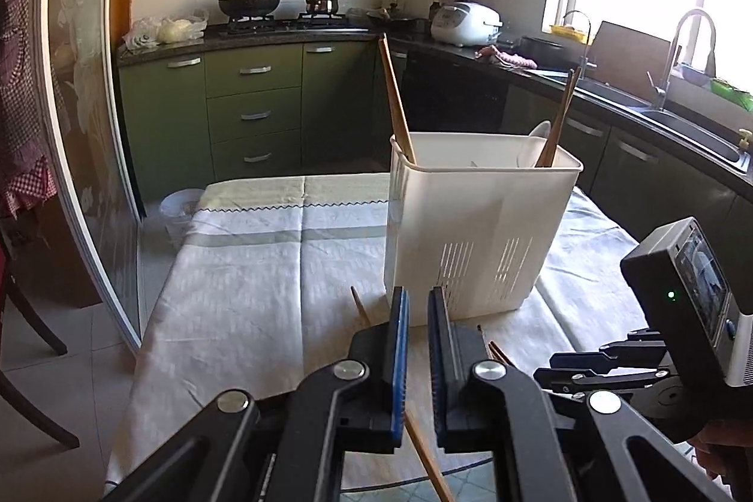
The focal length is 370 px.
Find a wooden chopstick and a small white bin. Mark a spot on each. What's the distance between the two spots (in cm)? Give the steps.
Wooden chopstick: pixel (440, 486), depth: about 19.3 cm
Small white bin: pixel (473, 220), depth: about 25.9 cm
Offset across the image: about 17.6 cm
Depth offset = 25.9 - 19.3 = 6.6 cm
Total distance = sqrt(offset across the image^2 + depth offset^2) = sqrt(17.6^2 + 6.6^2) = 18.8 cm
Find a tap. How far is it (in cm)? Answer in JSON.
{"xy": [660, 85], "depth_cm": 108.4}
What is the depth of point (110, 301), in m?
0.673
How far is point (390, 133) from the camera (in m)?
1.859
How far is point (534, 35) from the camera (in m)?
1.604
